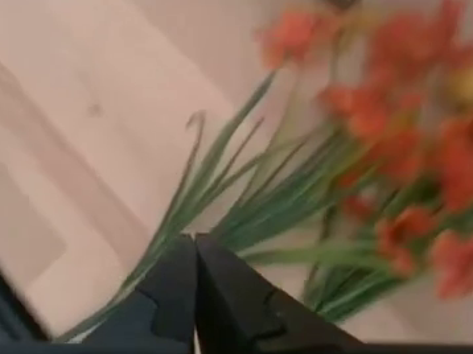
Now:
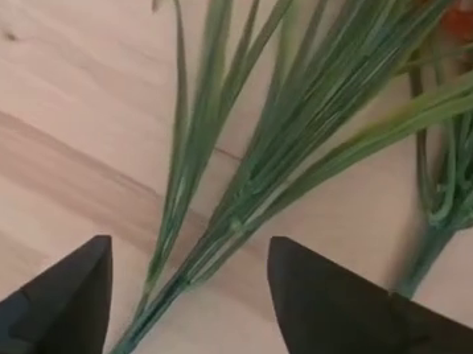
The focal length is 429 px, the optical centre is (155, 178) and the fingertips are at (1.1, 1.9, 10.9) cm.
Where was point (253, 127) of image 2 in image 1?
[218, 220]
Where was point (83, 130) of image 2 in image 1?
[118, 179]
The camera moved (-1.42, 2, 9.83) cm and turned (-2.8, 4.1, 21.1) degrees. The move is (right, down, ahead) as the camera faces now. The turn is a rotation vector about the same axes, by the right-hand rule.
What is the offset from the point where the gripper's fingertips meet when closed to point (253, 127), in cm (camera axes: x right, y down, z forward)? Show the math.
In image 1: (218, 220)
Lens distortion: small
Corrected for the turn = (218, 220) rotated by (2.8, -4.1, -21.1) degrees = (194, 179)
Disparity in x = 194 − 253 = -59 px
Pixels from centre = 194 − 155 = 39 px
Depth = (focal length × move right − pixels from centre × move ahead) ÷ disparity = (429 × (-1.42) − 39 × 9.83) ÷ (-59) = (-609.18 − 383.37) ÷ (-59) = -992.55 ÷ (-59) = 16.8 cm
Right of the camera = (x − centre x) × depth ÷ focal length = (253 − 155) × 16.8 ÷ 429 = 3.8 cm
Down from the camera = (y − centre y) × depth ÷ focal length = (127 − 178) × 16.8 ÷ 429 = -2.0 cm
From the fingertips = (right, down, depth) − fingertips = (3.8, -2.0, 16.8) − (1.1, 1.9, 10.9) = (2.7, -3.9, 5.9) cm
Between the fingers? no
